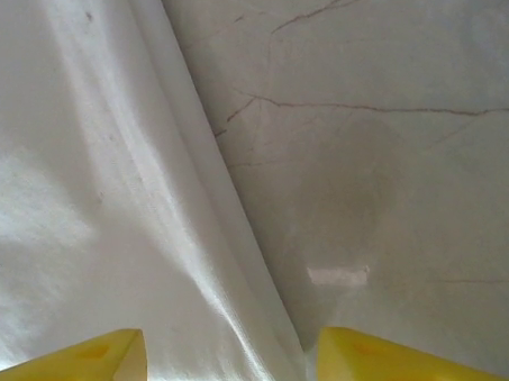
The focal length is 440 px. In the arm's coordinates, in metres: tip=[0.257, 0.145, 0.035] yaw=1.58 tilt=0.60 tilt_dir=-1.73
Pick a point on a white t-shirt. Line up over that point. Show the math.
White t-shirt: at (38, 138)
Going straight down, the gripper lands at: (288, 288)
Error right in the picture ≈ -0.089 m
Error up in the picture ≈ 0.030 m
Picture right, in the arm's axes = (cos(yaw), sin(yaw)) = (cos(1.58), sin(1.58)) = (-0.009, 1.000)
Picture up, in the arm's axes = (-sin(yaw), cos(yaw)) = (-1.000, -0.009)
Move = error right × picture right + error up × picture up = -0.089 × (-0.009, 1.000) + 0.030 × (-1.000, -0.009) = (-0.029, -0.089) m
Target = tip + move = (0.257, 0.145) + (-0.029, -0.089) = (0.228, 0.056) m
Distance to move = √((-0.029)² + (-0.089)²) = 0.094 m
Lined up before the move (within 0.02 m)? 0.094 ≥ 0.02, so no
